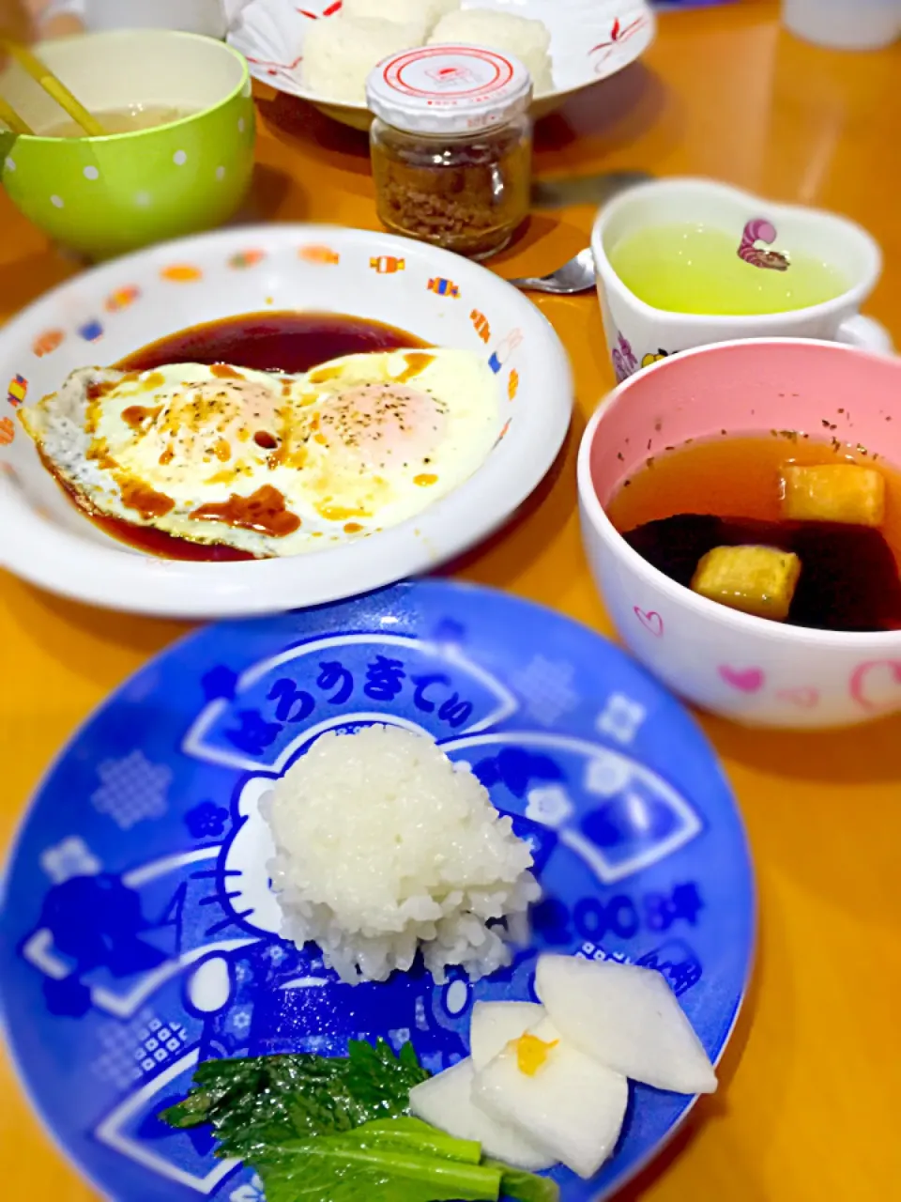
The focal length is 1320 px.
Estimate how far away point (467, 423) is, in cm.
47.5
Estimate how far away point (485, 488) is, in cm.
41.9
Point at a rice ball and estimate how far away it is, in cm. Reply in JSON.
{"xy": [395, 858], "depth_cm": 35.6}
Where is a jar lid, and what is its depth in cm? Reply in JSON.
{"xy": [449, 89], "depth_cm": 48.7}
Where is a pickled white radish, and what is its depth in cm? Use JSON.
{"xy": [626, 1021], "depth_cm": 32.2}
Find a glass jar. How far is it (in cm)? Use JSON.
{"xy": [453, 146], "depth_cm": 50.8}
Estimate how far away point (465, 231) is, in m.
0.53
